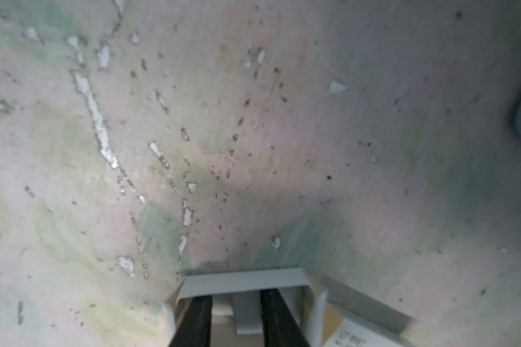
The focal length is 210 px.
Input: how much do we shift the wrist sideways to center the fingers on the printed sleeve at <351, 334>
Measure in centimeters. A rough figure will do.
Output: My estimate is 5 centimeters right.
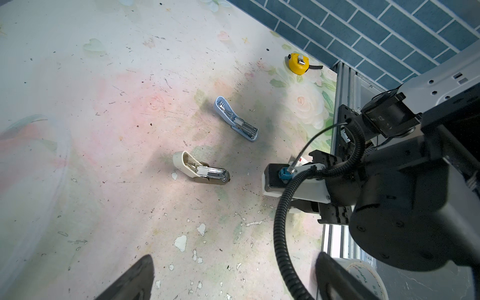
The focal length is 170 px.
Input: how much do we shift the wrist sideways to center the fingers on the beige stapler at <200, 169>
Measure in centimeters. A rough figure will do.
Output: My estimate is 5 centimeters left.
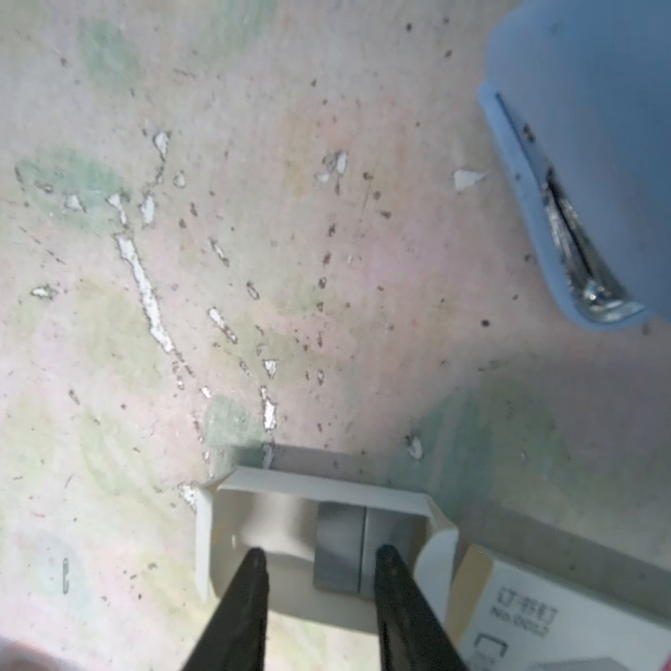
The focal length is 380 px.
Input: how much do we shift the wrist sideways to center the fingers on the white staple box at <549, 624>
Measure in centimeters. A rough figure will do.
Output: My estimate is 5 centimeters right.
